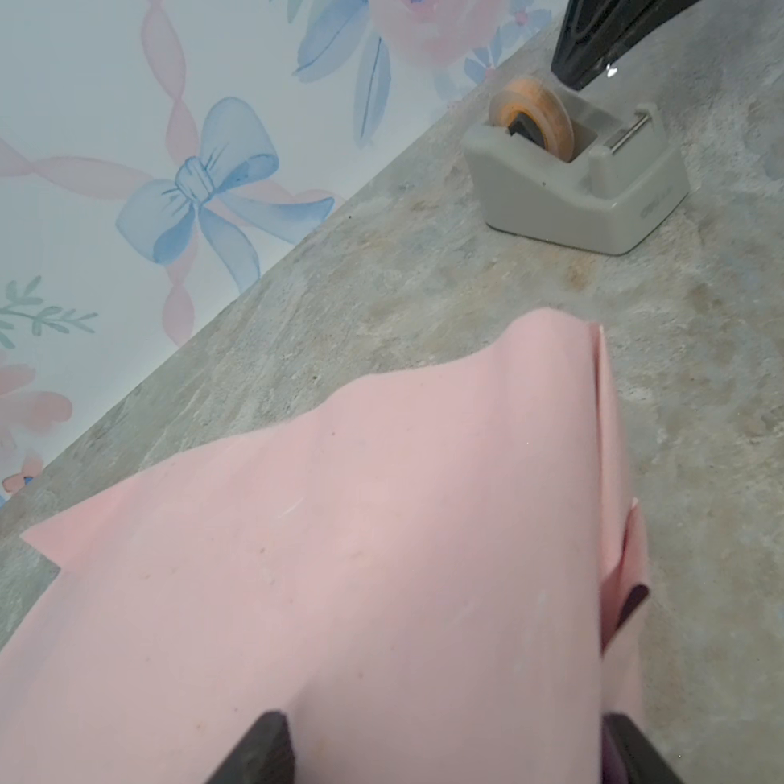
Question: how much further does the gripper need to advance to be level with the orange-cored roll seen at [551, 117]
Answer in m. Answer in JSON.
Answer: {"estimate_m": 0.239}

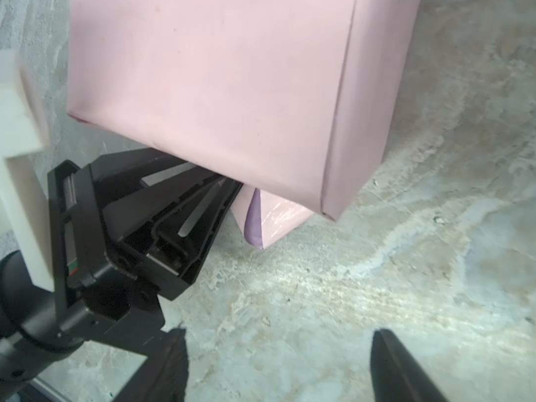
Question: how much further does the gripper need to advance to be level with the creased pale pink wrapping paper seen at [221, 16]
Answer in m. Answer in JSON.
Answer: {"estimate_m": 0.071}

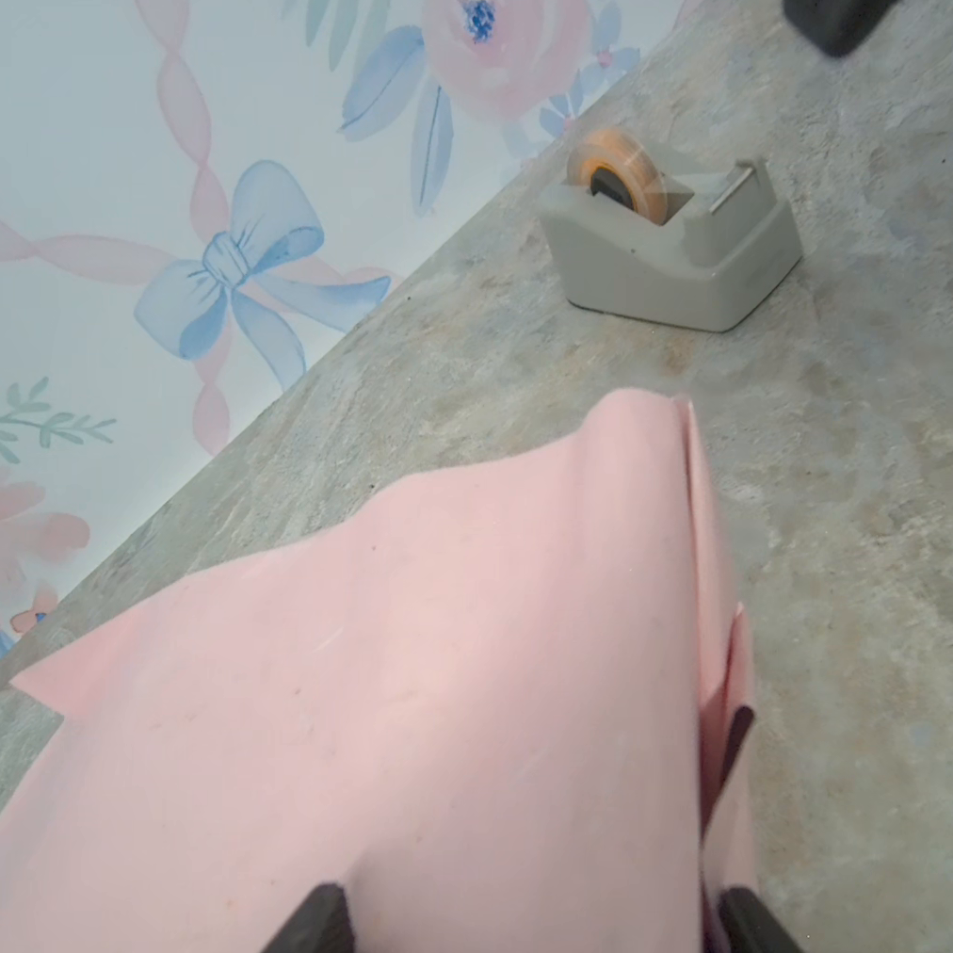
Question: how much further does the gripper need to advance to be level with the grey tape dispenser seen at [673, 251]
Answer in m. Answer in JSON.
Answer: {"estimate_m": 0.217}

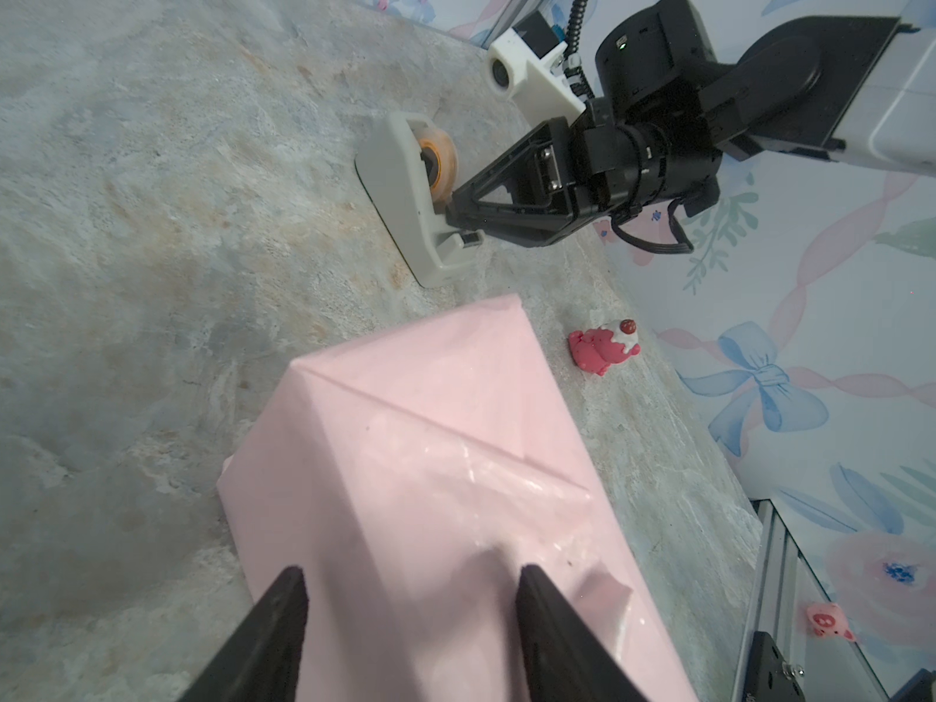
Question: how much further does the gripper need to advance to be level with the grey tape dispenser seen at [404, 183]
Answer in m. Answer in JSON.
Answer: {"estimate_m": 0.243}

